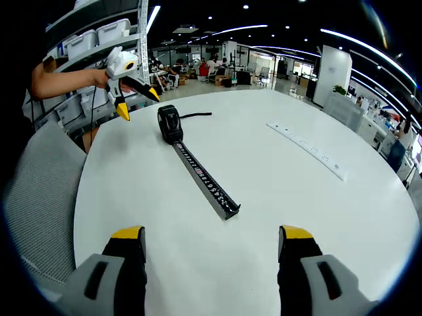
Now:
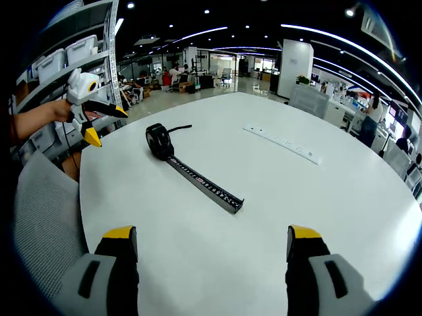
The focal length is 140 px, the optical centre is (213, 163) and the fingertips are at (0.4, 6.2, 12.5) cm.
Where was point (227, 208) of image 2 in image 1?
[219, 211]
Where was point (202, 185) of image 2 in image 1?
[198, 178]
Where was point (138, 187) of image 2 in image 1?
[137, 167]
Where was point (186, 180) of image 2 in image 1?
[185, 169]
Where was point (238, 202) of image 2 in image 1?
[233, 207]
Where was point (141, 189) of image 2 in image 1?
[139, 170]
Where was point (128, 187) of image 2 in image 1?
[128, 166]
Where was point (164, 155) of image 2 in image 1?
[171, 138]
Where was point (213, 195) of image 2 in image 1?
[207, 191]
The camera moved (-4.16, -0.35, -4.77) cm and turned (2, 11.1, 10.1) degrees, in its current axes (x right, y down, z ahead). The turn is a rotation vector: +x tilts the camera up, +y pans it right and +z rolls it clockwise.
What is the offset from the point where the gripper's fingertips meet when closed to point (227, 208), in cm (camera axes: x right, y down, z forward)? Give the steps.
In image 1: (219, 211)
Lens distortion: small
With the camera's turn undone = (219, 211) rotated by (-2, -11.1, -10.1) degrees = (201, 217)
Parallax in x = 201 - 227 = -26 px
Pixels from centre = 201 - 213 = -12 px
Depth = (focal length * move right - pixels from centre * move ahead) / parallax = (140 * (-4.16) - (-12) * (-4.77)) / (-26) = (-582.4 - 57.24) / (-26) = -639.64 / (-26) = 24.6 cm
Right of the camera ~ 2.5 cm
Down from the camera ~ 8.3 cm
From the fingertips = (right, down, depth) - fingertips = (2.5, 8.3, 24.6) - (0.4, 6.2, 12.5) = (2.1, 2.1, 12.1) cm
Between the fingers? no
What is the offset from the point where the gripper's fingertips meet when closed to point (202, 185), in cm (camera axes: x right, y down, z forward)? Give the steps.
In image 1: (198, 178)
Lens distortion: small
With the camera's turn undone = (198, 178) rotated by (-2, -11.1, -10.1) degrees = (173, 189)
Parallax in x = 173 - 202 = -29 px
Pixels from centre = 173 - 213 = -40 px
Depth = (focal length * move right - pixels from centre * move ahead) / parallax = (140 * (-4.16) - (-40) * (-4.77)) / (-29) = (-582.4 - 190.8) / (-29) = -773.2 / (-29) = 26.7 cm
Right of the camera ~ -2.3 cm
Down from the camera ~ 4.5 cm
From the fingertips = (right, down, depth) - fingertips = (-2.3, 4.5, 26.7) - (0.4, 6.2, 12.5) = (-2.7, -1.7, 14.2) cm
Between the fingers? no
